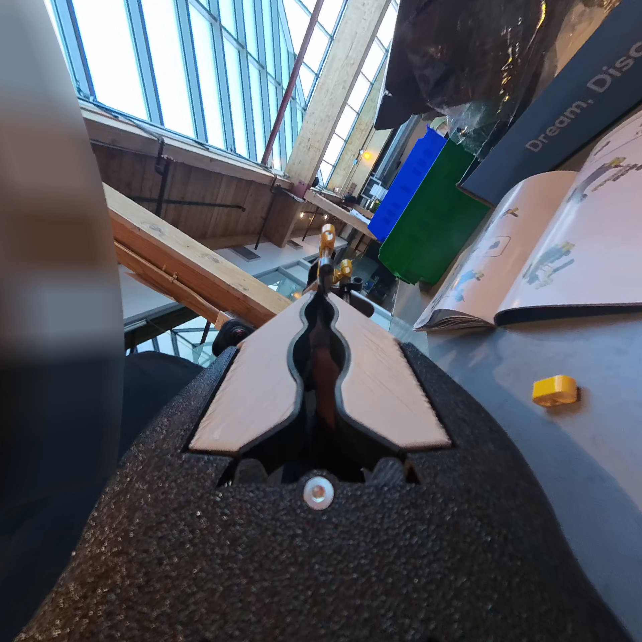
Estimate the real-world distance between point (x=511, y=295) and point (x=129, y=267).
1220 millimeters.
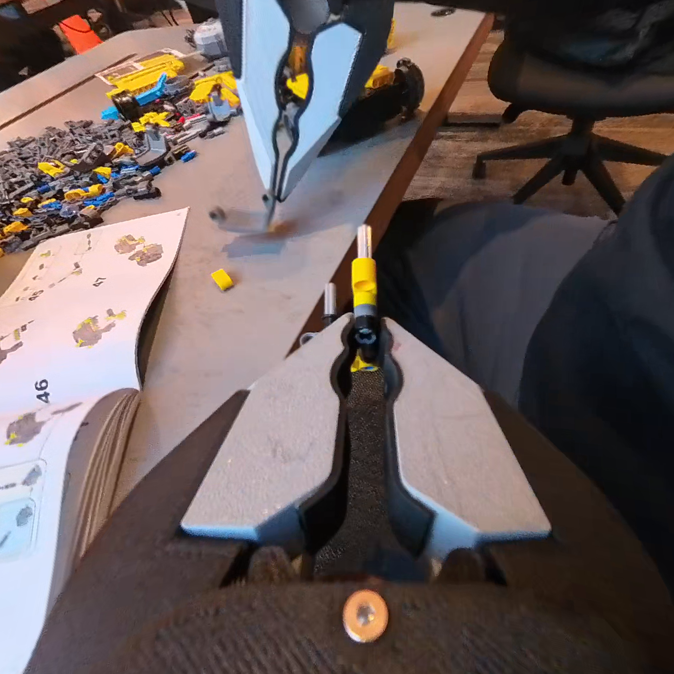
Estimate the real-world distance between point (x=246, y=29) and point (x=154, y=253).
153 millimeters.
